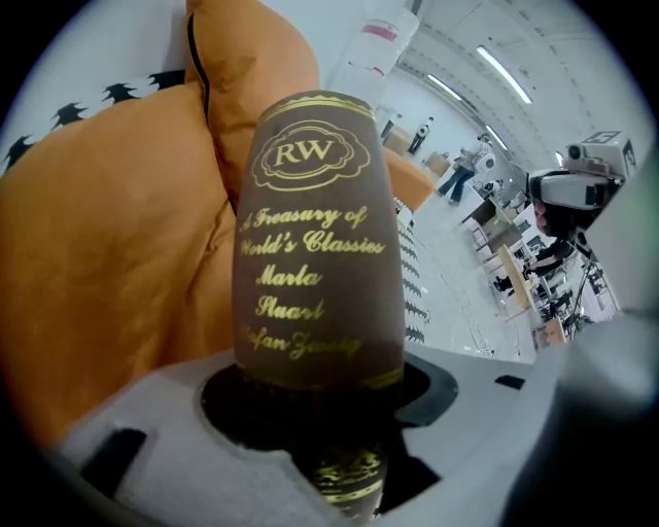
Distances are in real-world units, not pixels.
**Determine the distance from the point at [189, 211] to the point at [307, 138].**
around 4.9 inches

**Determine the distance from the point at [298, 182] to the point at [320, 239].**
around 1.4 inches

**Determine the distance from the point at [352, 323] to the point at [348, 141].**
around 4.1 inches

**Is the point at [246, 340] more than 2 inches from where the picture was taken? True or false?**
true

**is the point at [348, 141] more distant from the lens than the point at [189, 211]
True or false?**
false

**From where this photo was taken, how far away is the point at [352, 323]?**
around 2.8 inches

**Need depth of the point at [298, 182] from the camera.**
around 3.0 inches

**What's the distance from my viewpoint to the point at [320, 239]?**
around 2.9 inches

